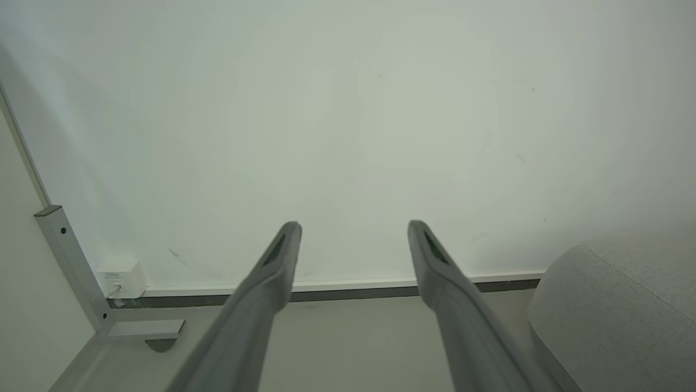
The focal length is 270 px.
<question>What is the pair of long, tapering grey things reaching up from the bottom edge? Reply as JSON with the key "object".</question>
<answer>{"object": "gripper fingers"}</answer>
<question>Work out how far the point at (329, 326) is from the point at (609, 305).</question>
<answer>about 593 millimeters</answer>
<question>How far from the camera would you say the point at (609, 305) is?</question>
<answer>about 424 millimeters</answer>
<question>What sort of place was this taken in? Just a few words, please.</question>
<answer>Indoors, facing a plain wall</answer>
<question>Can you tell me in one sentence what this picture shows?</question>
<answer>Two grey gripper fingers reach towards a bare white wall with scuff marks, with a metal bracket-like leg and a small white box on the left and a rounded, light grey upholstered-looking object on the right.</answer>
